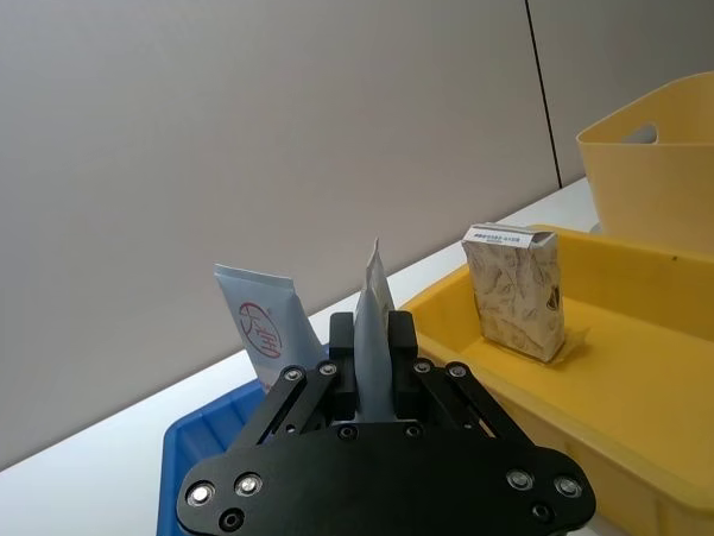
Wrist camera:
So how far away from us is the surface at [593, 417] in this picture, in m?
The camera is 0.308 m from the surface at [593, 417].
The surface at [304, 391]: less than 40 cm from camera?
Yes
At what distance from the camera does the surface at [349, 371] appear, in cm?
I'd estimate 15.8 cm.
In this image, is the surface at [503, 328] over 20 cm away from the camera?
Yes
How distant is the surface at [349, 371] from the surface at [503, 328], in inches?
roughly 10.1 in
